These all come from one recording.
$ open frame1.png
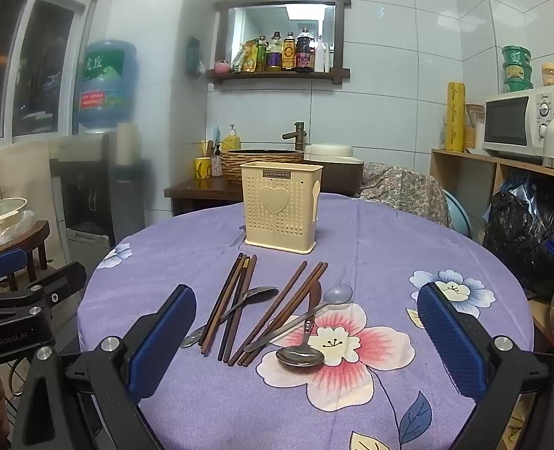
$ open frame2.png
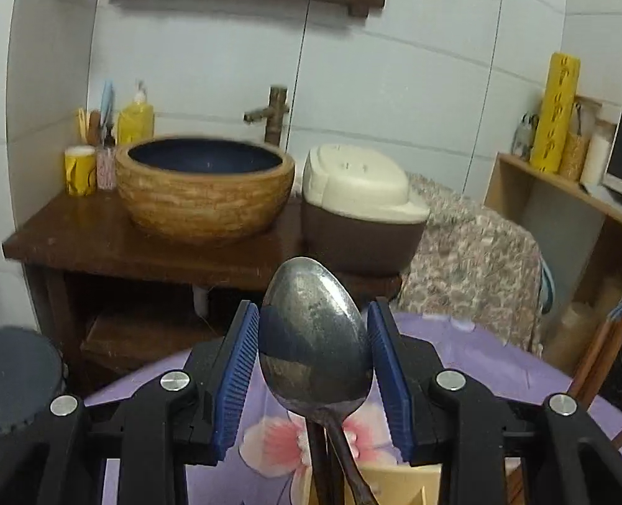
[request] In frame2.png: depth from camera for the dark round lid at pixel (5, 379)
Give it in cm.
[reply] The camera's distance to the dark round lid at pixel (5, 379) comes out to 55.3 centimetres.
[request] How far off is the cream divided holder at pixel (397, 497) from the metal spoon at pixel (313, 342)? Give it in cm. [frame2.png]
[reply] Measured point to point, the metal spoon at pixel (313, 342) and the cream divided holder at pixel (397, 497) are 16.1 centimetres apart.
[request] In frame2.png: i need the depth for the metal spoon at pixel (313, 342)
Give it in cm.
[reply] Relative to the camera, the metal spoon at pixel (313, 342) sits at a depth of 10.6 centimetres.
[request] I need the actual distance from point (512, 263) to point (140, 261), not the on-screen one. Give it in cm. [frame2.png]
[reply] Point (140, 261) lies at a distance from point (512, 263) of about 74.0 centimetres.
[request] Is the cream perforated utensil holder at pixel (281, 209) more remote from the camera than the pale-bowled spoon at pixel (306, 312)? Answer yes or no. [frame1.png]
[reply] yes
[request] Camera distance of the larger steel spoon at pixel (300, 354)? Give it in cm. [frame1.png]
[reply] The depth of the larger steel spoon at pixel (300, 354) is 24.2 centimetres.
